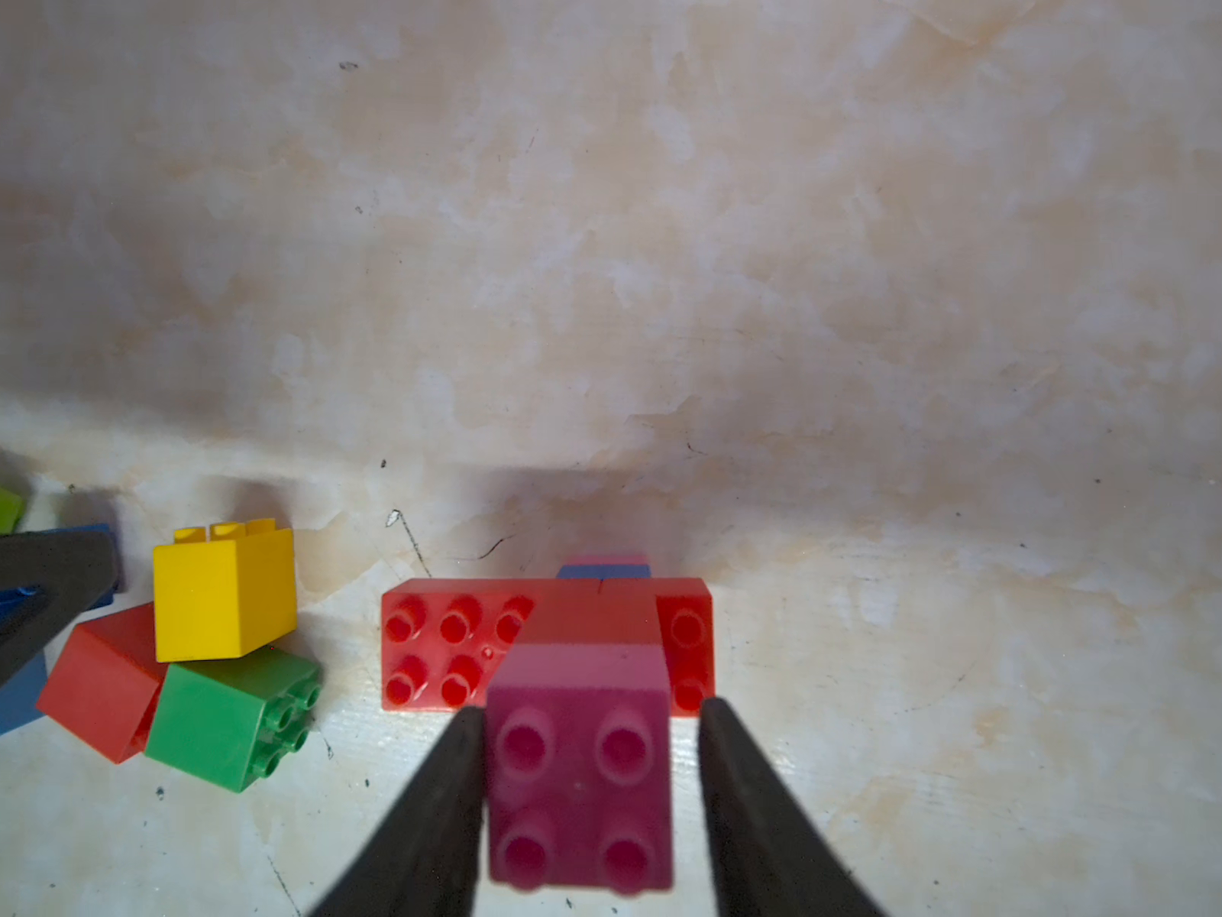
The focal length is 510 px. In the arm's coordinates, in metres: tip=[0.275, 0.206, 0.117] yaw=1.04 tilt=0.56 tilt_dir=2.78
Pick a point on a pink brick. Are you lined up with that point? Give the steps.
Pink brick: at (577, 698)
Spot straight below the gripper: (594, 734)
Error right in the image ≈ -0.002 m
Error up in the image ≈ 0.009 m
Image right, in the arm's axes = (cos(yaw), sin(yaw)) = (cos(1.04), sin(1.04)) = (0.506, 0.862)
Image up, in the arm's axes = (-sin(yaw), cos(yaw)) = (-0.862, 0.506)
Move = error right × image right + error up × image up = -0.002 × (0.506, 0.862) + 0.009 × (-0.862, 0.506) = (-0.009, 0.003) m
Target = tip + move = (0.275, 0.206) + (-0.009, 0.003) = (0.266, 0.209) m
Distance to move = √((-0.009)² + 0.003²) = 0.009 m
Lined up (within 0.02 m)? 0.009 < 0.02, so yes
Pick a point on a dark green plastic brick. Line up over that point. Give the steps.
Dark green plastic brick: at (231, 724)
Spot straight below the gripper: (594, 734)
Error right in the image ≈ -0.134 m
Error up in the image ≈ -0.035 m
Image right, in the arm's axes = (cos(yaw), sin(yaw)) = (cos(1.04), sin(1.04)) = (0.506, 0.862)
Image up, in the arm's axes = (-sin(yaw), cos(yaw)) = (-0.862, 0.506)
Move = error right × image right + error up × image up = -0.134 × (0.506, 0.862) + (-0.035) × (-0.862, 0.506) = (-0.038, -0.133) m
Target = tip + move = (0.275, 0.206) + (-0.038, -0.133) = (0.237, 0.073) m
Distance to move = √((-0.038)² + (-0.133)²) = 0.138 m
Already lined up (within 0.02 m)? 0.138 ≥ 0.02, so no
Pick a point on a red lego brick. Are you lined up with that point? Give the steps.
Red lego brick: at (103, 685)
Spot straight below the gripper: (594, 734)
Error right in the image ≈ -0.183 m
Error up in the image ≈ -0.025 m (measured parallel to the ground, though from here the point appears above the landing spot)
Image right, in the arm's axes = (cos(yaw), sin(yaw)) = (cos(1.04), sin(1.04)) = (0.506, 0.862)
Image up, in the arm's axes = (-sin(yaw), cos(yaw)) = (-0.862, 0.506)
Move = error right × image right + error up × image up = -0.183 × (0.506, 0.862) + (-0.025) × (-0.862, 0.506) = (-0.071, -0.170) m
Target = tip + move = (0.275, 0.206) + (-0.071, -0.170) = (0.204, 0.036) m
Distance to move = √((-0.071)² + (-0.170)²) = 0.184 m
Lined up (within 0.02 m)? 0.184 ≥ 0.02, so no
